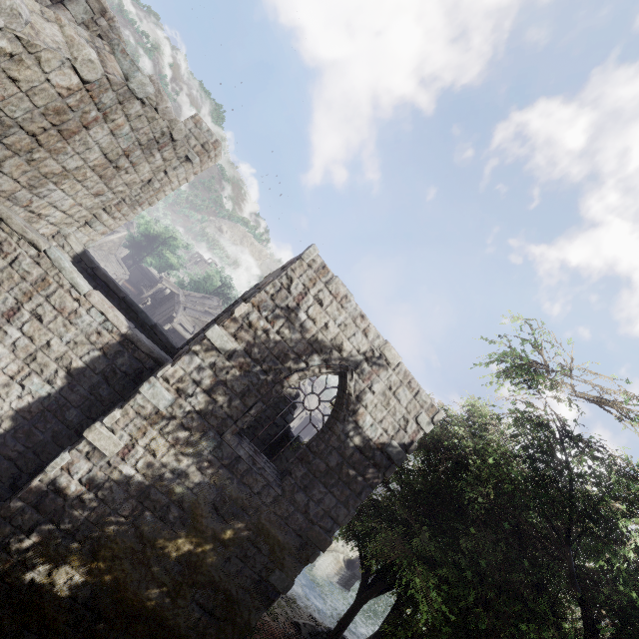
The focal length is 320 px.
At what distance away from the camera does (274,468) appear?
7848 millimetres

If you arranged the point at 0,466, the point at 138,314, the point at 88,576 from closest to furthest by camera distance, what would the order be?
1. the point at 88,576
2. the point at 0,466
3. the point at 138,314

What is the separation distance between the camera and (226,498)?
735 centimetres

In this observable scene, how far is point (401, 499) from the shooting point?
34.0 feet

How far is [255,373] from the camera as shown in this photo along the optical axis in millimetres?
7480

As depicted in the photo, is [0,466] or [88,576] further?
[0,466]

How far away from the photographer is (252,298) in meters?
7.43

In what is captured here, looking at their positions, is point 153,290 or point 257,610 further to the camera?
point 153,290

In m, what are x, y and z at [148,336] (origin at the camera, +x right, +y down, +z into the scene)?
(-5.77, 0.59, 10.77)

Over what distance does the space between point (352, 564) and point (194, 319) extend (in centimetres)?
2840

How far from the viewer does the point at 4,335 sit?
23.1ft

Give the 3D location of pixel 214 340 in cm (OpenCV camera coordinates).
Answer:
(-234, 48, 711)

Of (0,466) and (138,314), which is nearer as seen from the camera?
(0,466)

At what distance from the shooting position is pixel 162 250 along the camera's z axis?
4944cm

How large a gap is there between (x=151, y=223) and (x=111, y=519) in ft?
164

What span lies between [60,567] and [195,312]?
28.7m

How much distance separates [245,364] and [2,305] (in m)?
5.42

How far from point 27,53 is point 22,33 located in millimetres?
283

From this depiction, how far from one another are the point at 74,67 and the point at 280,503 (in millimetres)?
9906

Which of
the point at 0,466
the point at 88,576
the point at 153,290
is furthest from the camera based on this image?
the point at 153,290

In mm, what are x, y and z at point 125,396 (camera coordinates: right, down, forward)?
(-4737, 1887, 7793)

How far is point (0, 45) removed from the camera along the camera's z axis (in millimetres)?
4770

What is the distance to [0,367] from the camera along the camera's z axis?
7023mm
